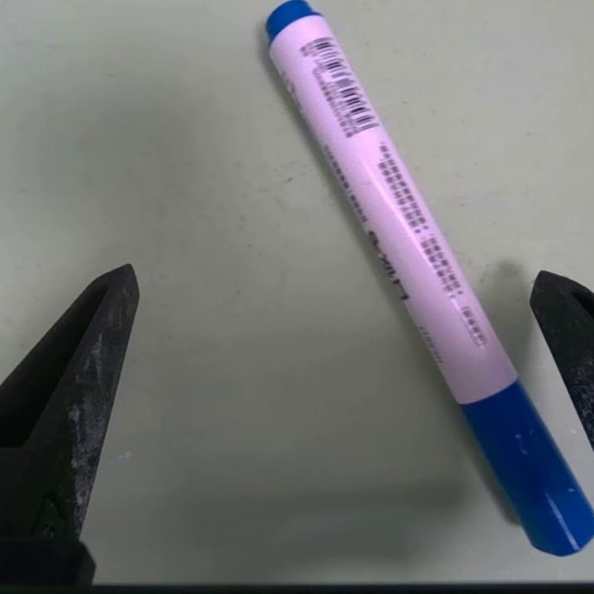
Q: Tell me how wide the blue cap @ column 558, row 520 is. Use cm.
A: 1.5 centimeters
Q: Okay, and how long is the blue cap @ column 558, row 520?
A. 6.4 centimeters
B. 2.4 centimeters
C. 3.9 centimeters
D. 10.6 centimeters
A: C
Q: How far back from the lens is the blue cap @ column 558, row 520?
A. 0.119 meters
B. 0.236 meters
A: A
